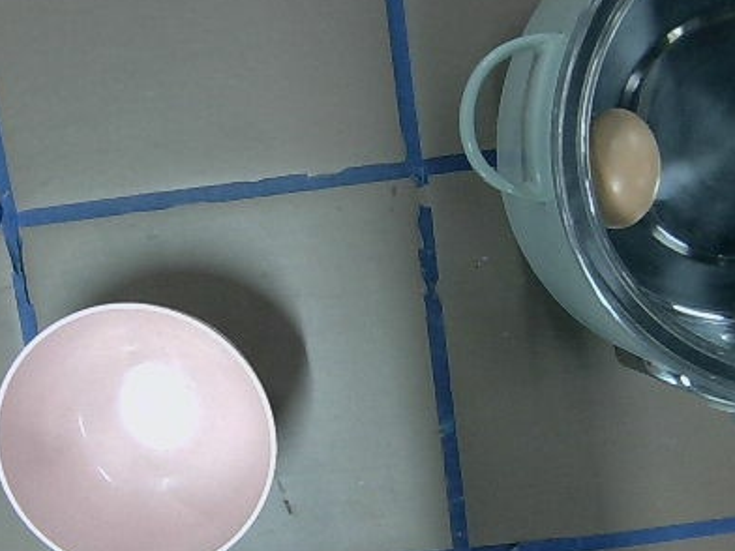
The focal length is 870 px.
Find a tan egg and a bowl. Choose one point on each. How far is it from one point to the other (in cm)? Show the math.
Tan egg: pixel (625, 154), depth ~ 41.9 cm
Bowl: pixel (134, 418), depth ~ 51.8 cm
Gap across the image ~ 29.5 cm
Depth gap = 51.8 - 41.9 = 9.9 cm
Distance = sqrt(gap across the image**2 + depth gap**2) = sqrt(29.5**2 + 9.9**2) = 31.1 cm
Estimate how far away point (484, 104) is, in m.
0.493
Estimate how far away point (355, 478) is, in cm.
53.0
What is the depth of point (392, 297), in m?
0.512
